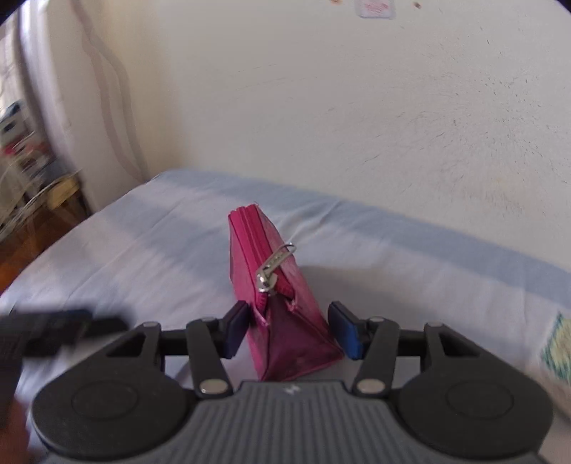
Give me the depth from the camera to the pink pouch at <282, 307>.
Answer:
About 0.117 m.
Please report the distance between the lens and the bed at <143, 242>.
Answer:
About 0.303 m.
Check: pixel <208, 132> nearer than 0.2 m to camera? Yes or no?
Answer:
No.
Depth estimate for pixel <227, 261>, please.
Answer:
About 0.255 m.
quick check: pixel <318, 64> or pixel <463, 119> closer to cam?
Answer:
Pixel <463, 119>.
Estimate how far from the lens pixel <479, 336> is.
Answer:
About 0.154 m.
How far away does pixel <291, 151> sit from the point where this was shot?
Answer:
About 0.337 m.
